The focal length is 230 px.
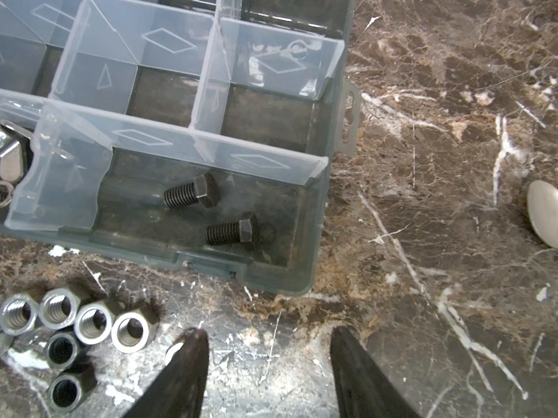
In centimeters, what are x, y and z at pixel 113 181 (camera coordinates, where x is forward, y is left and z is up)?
(16.6, 12.0, 1.9)

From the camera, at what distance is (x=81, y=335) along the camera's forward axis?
0.14 m

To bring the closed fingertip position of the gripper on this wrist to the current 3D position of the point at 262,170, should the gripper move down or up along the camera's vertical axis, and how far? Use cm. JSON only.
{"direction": "up", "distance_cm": 7.3}

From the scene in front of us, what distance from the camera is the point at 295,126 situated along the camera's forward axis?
0.597ft

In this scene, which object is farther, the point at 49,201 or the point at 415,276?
the point at 415,276

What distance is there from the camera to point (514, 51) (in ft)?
0.68

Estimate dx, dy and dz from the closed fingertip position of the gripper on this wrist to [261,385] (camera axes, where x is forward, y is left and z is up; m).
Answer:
(0.064, 0.008, -0.061)

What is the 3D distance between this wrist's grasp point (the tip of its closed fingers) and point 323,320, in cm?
8.4

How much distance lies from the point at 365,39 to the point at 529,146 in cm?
15.4

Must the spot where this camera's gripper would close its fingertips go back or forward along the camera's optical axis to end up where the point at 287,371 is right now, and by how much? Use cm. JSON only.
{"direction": "forward", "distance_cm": 6.6}

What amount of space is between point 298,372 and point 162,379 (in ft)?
0.40

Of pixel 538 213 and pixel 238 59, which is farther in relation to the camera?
pixel 538 213

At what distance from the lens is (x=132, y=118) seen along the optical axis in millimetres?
115

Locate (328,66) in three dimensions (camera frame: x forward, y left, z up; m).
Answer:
(0.147, -0.030, 0.083)

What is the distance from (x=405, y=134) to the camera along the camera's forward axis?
0.622 feet

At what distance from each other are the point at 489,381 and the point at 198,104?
0.830 ft

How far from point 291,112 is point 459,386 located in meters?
0.22

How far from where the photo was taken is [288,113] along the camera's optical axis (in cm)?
18.3

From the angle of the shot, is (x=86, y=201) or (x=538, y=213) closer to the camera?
(x=86, y=201)

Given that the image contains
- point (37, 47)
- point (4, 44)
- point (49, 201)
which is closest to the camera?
point (49, 201)

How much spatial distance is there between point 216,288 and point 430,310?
0.503 ft

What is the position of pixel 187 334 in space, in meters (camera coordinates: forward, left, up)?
(0.160, 0.063, -0.080)

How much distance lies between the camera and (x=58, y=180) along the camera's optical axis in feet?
0.41

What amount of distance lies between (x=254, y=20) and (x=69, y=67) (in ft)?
0.45

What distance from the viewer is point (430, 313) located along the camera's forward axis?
0.17m

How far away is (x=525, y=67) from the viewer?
0.20 m

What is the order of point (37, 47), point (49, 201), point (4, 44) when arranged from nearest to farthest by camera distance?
1. point (49, 201)
2. point (4, 44)
3. point (37, 47)
